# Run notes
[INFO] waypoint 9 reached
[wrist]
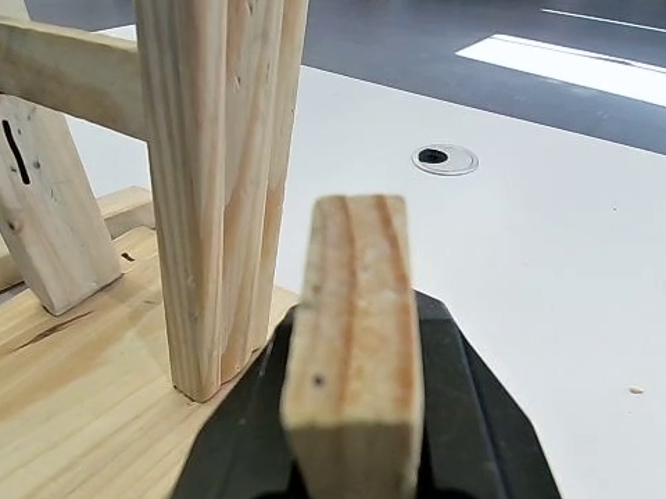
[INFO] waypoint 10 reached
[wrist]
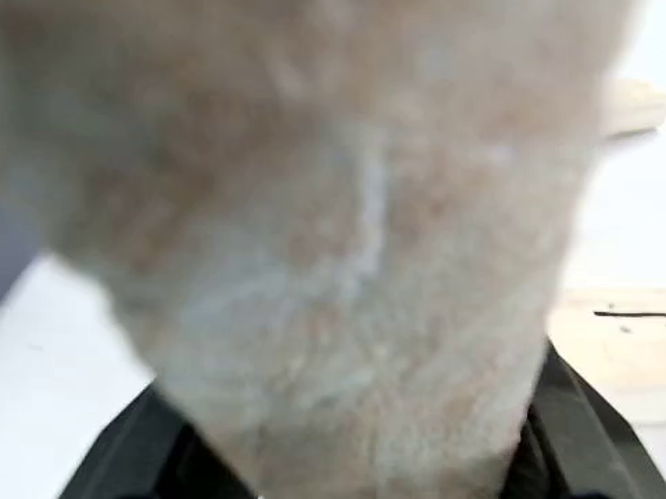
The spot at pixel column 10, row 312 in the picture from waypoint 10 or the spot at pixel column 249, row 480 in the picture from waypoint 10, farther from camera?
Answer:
It would be the spot at pixel column 10, row 312 in the picture from waypoint 10.
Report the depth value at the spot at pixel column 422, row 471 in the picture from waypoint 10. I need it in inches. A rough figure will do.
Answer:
Somewhere near 2in.
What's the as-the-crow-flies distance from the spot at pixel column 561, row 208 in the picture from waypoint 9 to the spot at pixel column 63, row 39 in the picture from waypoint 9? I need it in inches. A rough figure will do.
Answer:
Roughly 11in in a straight line.
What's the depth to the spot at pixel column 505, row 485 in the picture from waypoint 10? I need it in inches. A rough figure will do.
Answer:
Its depth is about 2in.
